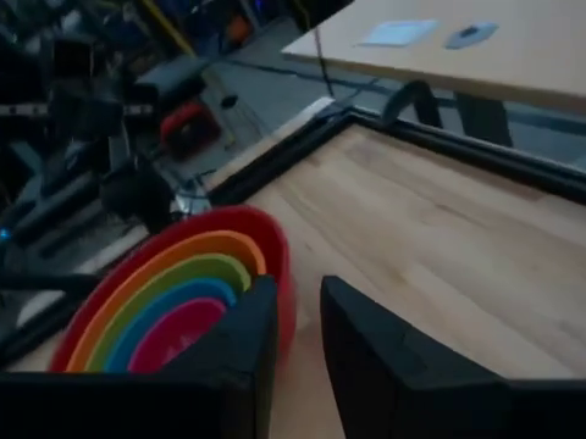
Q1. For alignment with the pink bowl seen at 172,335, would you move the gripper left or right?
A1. The answer is left.

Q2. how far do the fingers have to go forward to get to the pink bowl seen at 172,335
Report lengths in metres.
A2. The pink bowl seen at 172,335 is 0.240 m ahead.

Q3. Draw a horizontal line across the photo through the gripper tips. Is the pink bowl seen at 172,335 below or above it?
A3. The pink bowl seen at 172,335 appears below the gripper tips in the photo.

